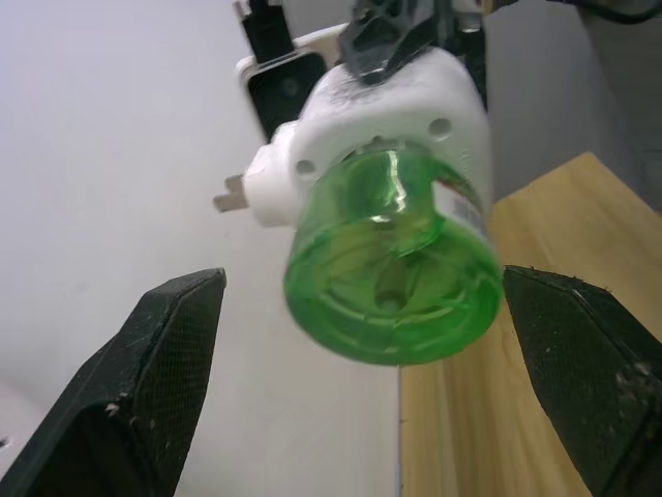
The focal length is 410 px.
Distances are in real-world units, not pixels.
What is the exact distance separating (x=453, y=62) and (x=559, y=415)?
9.5 cm

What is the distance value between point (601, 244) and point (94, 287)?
0.441 m

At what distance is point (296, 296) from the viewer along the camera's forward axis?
0.093 meters

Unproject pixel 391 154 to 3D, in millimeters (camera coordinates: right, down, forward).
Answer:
(14, -21, 95)

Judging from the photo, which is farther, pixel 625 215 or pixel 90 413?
pixel 625 215

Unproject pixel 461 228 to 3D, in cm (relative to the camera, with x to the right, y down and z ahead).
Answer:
(2.7, -0.4, 8.3)

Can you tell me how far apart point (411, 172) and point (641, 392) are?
0.057 m

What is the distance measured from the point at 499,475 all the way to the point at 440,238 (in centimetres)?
30.9

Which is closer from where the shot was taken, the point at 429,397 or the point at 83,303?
the point at 83,303

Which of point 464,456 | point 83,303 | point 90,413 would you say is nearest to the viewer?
point 90,413

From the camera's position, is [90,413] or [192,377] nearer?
[90,413]

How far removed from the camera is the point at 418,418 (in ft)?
1.340

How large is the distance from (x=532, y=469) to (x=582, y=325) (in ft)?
0.953

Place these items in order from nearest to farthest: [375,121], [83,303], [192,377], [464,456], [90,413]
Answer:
[90,413], [192,377], [375,121], [83,303], [464,456]

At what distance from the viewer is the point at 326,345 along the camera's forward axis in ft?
0.324

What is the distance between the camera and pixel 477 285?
0.089 m

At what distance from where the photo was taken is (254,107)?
0.186 metres

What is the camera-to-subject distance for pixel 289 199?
0.114 metres

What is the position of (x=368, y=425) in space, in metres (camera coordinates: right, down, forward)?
(0.036, 0.165, 0.377)

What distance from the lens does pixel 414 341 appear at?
96 mm

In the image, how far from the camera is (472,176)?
10.9 centimetres

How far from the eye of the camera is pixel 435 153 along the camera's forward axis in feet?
0.346
